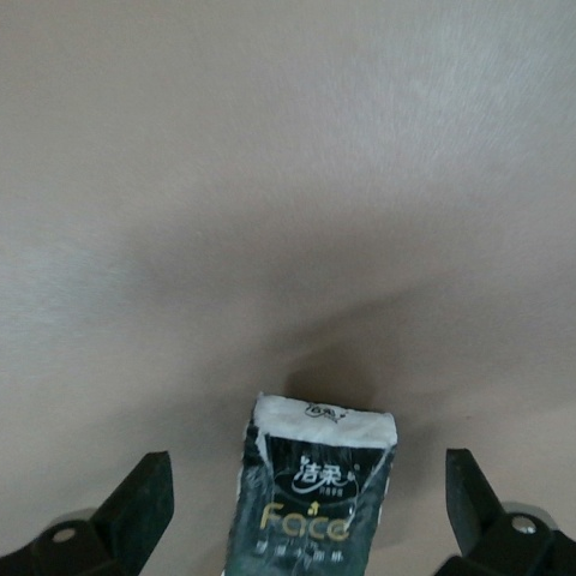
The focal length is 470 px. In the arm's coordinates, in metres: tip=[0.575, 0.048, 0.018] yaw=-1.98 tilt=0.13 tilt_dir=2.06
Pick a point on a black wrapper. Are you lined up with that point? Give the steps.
Black wrapper: pixel (313, 505)
Spot straight below the gripper: (310, 456)
Offset right in the image: about 0.000 m
Offset up in the image: about -0.018 m
Image right, in the arm's axes = (cos(yaw), sin(yaw)) = (cos(-1.98), sin(-1.98)) = (-0.398, -0.917)
Image up, in the arm's axes = (-sin(yaw), cos(yaw)) = (0.917, -0.398)
Move = offset right * image right + offset up * image up = 0.000 * (-0.398, -0.917) + (-0.018) * (0.917, -0.398) = (-0.017, 0.007) m
Goal = tip + move = (0.575, 0.048) + (-0.017, 0.007) = (0.558, 0.055) m
Distance to move = sqrt((-0.017)^2 + 0.007^2) = 0.018 m
Lined up (within 0.02 m)? 0.018 < 0.02, so yes
